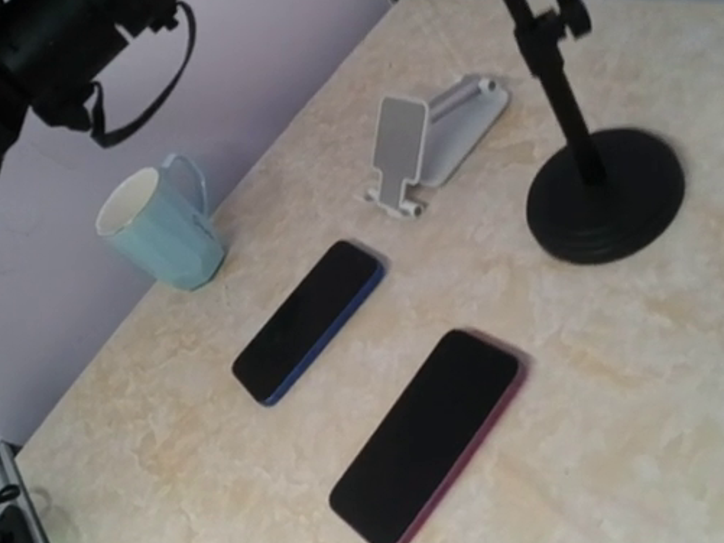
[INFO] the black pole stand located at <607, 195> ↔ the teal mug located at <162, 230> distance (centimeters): 39
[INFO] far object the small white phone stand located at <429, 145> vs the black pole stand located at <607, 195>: small white phone stand
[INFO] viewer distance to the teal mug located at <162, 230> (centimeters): 66
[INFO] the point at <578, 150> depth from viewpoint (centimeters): 47
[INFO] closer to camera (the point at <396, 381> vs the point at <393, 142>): point at <396, 381>
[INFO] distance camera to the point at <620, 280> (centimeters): 45
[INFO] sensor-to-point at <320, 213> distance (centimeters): 69
